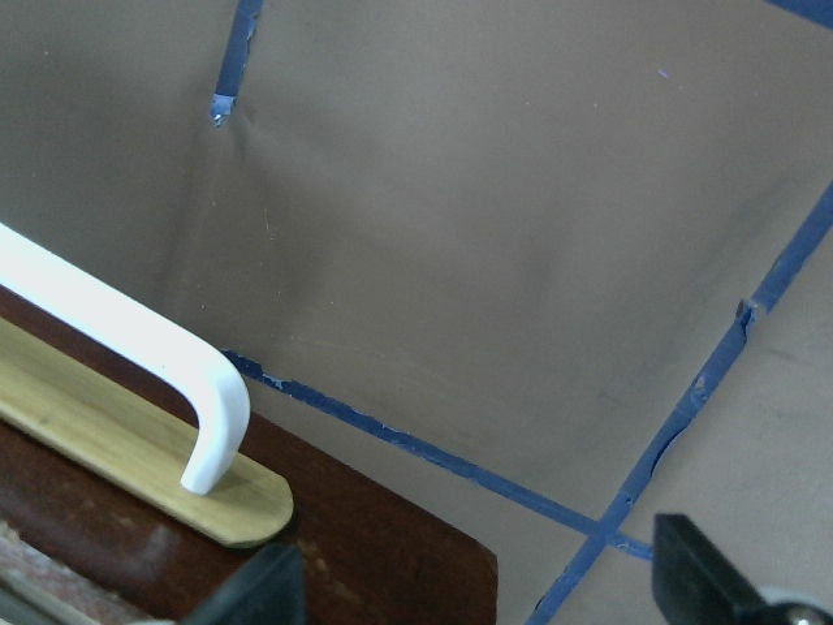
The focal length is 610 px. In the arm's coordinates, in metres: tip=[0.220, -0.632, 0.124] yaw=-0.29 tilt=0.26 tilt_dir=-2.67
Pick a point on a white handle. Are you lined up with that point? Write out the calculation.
White handle: pixel (73, 296)
Going straight down, the gripper lands at: (495, 360)
Error right in the image ≈ -0.094 m
Error up in the image ≈ 0.065 m
Image right, in the arm's axes = (cos(yaw), sin(yaw)) = (cos(-0.29), sin(-0.29)) = (0.958, -0.286)
Image up, in the arm's axes = (-sin(yaw), cos(yaw)) = (0.286, 0.958)
Move = error right · image right + error up · image up = -0.094 · (0.958, -0.286) + 0.065 · (0.286, 0.958) = (-0.071, 0.089) m
Goal = tip + move = (0.220, -0.632) + (-0.071, 0.089) = (0.149, -0.543) m
Distance to move = √((-0.071)² + 0.089²) = 0.114 m
Lined up (within 0.02 m)? 0.114 ≥ 0.02, so no
